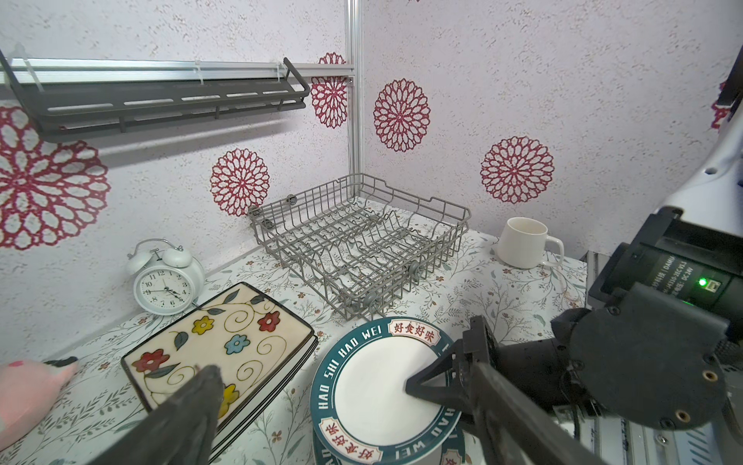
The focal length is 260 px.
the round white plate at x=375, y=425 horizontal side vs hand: right
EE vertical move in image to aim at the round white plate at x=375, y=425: down
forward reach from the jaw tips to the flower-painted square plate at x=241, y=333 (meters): 0.255
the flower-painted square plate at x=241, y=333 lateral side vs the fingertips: left
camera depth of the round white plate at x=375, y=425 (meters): 0.278
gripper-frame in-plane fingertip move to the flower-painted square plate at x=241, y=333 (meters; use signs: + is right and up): [-0.175, -0.248]
